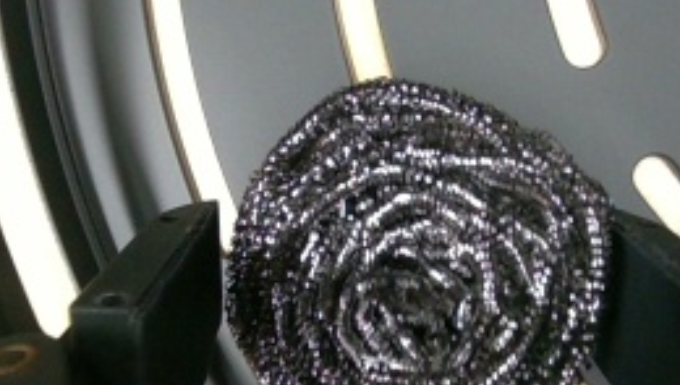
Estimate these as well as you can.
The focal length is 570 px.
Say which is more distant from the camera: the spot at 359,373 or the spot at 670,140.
The spot at 670,140
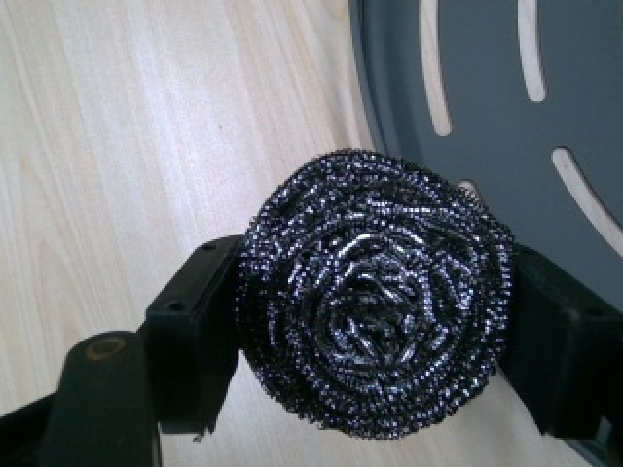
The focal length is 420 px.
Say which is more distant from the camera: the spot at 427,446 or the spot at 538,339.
The spot at 427,446
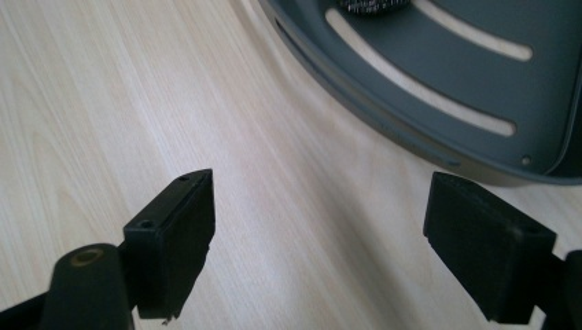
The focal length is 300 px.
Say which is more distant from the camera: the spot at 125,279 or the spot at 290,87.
The spot at 290,87
